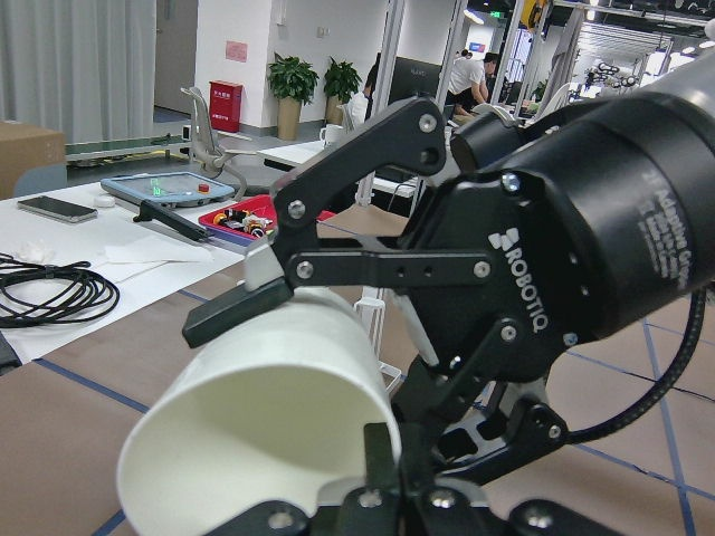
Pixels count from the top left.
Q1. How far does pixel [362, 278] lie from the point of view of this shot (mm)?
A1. About 165 millimeters

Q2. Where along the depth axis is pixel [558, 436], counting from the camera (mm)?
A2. About 197 millimeters

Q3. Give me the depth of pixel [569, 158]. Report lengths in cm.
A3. About 16.3 centimeters

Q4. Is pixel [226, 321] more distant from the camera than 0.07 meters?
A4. Yes

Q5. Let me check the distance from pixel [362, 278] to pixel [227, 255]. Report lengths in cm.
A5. About 101.4 centimeters

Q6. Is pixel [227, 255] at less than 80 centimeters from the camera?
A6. No

